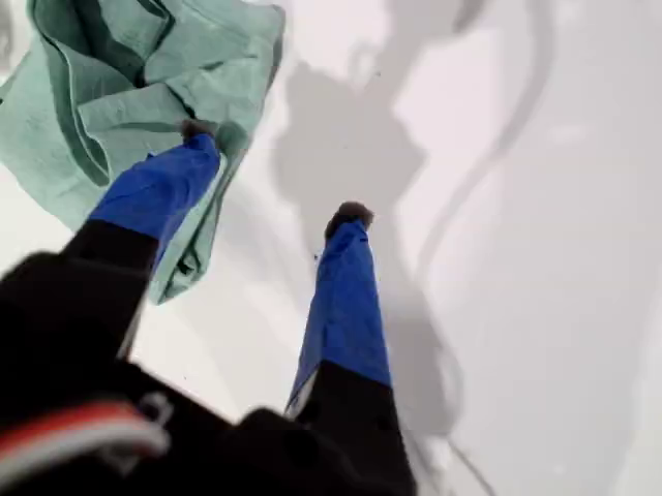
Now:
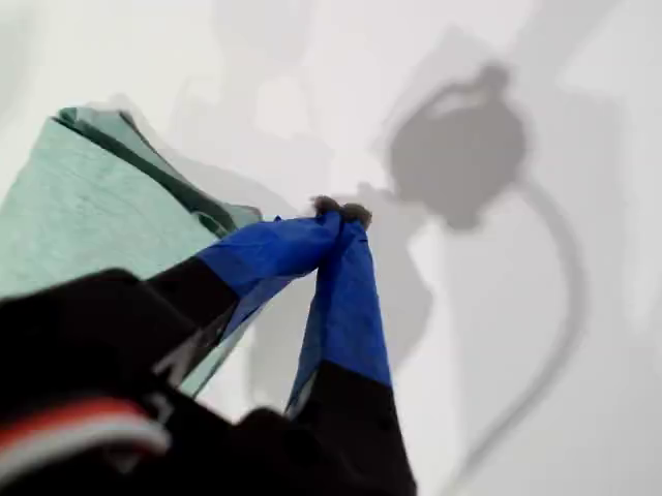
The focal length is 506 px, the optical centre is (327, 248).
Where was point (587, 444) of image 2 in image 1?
[600, 99]
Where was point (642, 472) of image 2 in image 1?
[654, 111]
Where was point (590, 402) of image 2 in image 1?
[601, 57]
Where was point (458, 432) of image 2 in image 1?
[479, 123]
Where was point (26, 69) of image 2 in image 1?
out of view
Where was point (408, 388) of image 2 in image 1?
[426, 95]
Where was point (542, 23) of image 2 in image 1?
out of view
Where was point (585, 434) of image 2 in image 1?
[599, 89]
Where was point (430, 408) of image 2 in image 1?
[450, 108]
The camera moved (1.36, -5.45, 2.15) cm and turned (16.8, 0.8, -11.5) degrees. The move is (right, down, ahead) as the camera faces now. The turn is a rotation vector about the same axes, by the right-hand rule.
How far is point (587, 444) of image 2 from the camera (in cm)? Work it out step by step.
Match in image 1: (600, 99)
Lens distortion: small
Without the rotation = (600, 99) rotated by (-16.8, -0.8, 11.5) degrees = (593, 305)
Shift in y = 305 - 444 = -139 px
Pixels from centre = 305 - 248 = 57 px
Depth = (focal length * move down - pixels from centre * move ahead) / shift = (506 * (-5.45) - 57 * 2.15) / (-139) = (-2757.7 - 122.55) / (-139) = -2880.25 / (-139) = 20.7 cm
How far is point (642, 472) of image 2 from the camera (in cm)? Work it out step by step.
Match in image 1: (654, 111)
Lens distortion: small
Without the rotation = (654, 111) rotated by (-16.8, -0.8, 11.5) degrees = (644, 327)
Shift in y = 327 - 472 = -145 px
Pixels from centre = 327 - 248 = 79 px
Depth = (focal length * move down - pixels from centre * move ahead) / shift = (506 * (-5.45) - 79 * 2.15) / (-145) = (-2757.7 - 169.85) / (-145) = -2927.55 / (-145) = 20.2 cm
